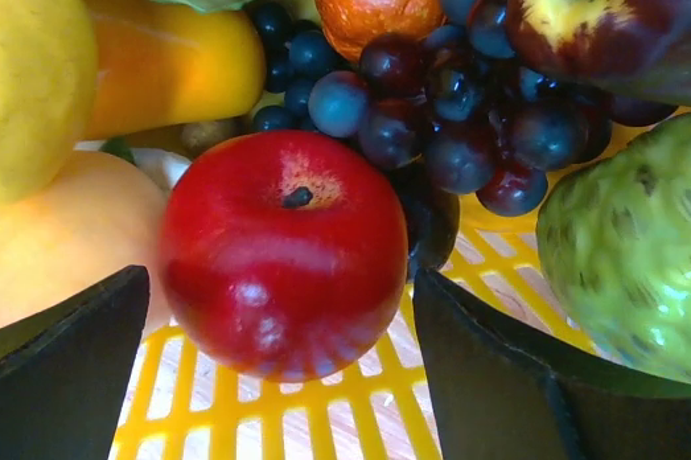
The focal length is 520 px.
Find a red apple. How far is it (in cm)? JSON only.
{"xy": [286, 239], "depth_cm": 13.8}
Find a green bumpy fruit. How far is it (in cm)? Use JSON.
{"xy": [632, 229], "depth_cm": 11.8}
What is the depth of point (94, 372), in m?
0.112
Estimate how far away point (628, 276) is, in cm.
12.1
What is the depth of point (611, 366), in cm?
8.1
